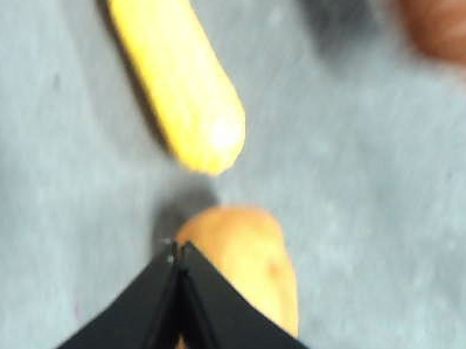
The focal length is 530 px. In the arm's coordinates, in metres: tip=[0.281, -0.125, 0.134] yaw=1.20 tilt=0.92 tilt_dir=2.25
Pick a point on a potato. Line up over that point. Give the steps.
Potato: at (250, 269)
Where the gripper would land: (25, 311)
Offset right in the image ≈ 0.081 m
Offset up in the image ≈ 0.016 m
Image right, in the arm's axes = (cos(yaw), sin(yaw)) = (cos(1.20), sin(1.20)) = (0.362, 0.932)
Image up, in the arm's axes = (-sin(yaw), cos(yaw)) = (-0.932, 0.362)
Move = offset right × image right + offset up × image up = 0.081 × (0.362, 0.932) + 0.016 × (-0.932, 0.362) = (0.014, 0.081) m
Target = tip + move = (0.281, -0.125) + (0.014, 0.081) = (0.295, -0.044) m
Length of the move = √(0.014² + 0.081²) = 0.082 m
Lined up before moving (within 0.02 m)? 0.082 ≥ 0.02, so no
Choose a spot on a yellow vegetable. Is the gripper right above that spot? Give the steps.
Yellow vegetable: at (172, 54)
Where the gripper would land: (25, 311)
Offset right in the image ≈ 0.048 m
Offset up in the image ≈ 0.123 m
Image right, in the arm's axes = (cos(yaw), sin(yaw)) = (cos(1.20), sin(1.20)) = (0.362, 0.932)
Image up, in the arm's axes = (-sin(yaw), cos(yaw)) = (-0.932, 0.362)
Move = offset right × image right + offset up × image up = 0.048 × (0.362, 0.932) + 0.123 × (-0.932, 0.362) = (-0.097, 0.089) m
Target = tip + move = (0.281, -0.125) + (-0.097, 0.089) = (0.184, -0.036) m
Length of the move = √((-0.097)² + 0.089²) = 0.132 m
Lined up (within 0.02 m)? 0.132 ≥ 0.02, so no
